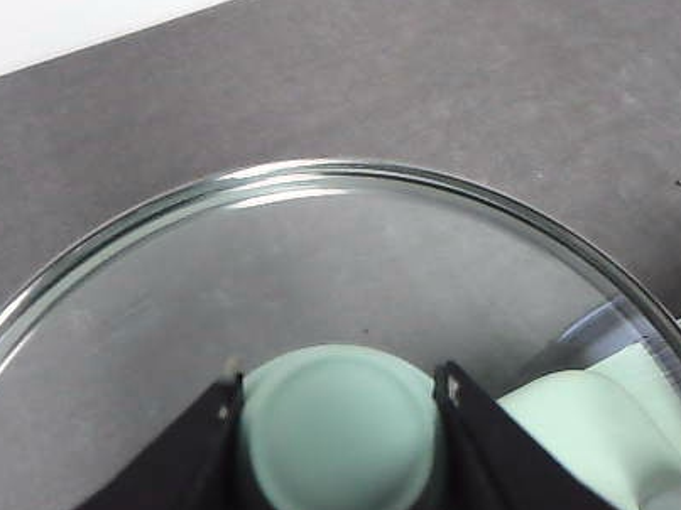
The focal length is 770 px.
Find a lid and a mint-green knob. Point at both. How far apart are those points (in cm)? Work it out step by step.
Lid: pixel (450, 291), depth ≈ 38.3 cm
Mint-green knob: pixel (340, 451), depth ≈ 10.2 cm
Gap in the image plane ≈ 5.6 cm
Depth gap = 38.3 - 10.2 = 28.1 cm
Distance = √(gap in the image plane² + depth gap²) = √(5.6² + 28.1²) = 28.7 cm
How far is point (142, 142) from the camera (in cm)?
50.3
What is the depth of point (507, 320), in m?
0.384
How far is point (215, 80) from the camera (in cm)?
53.5
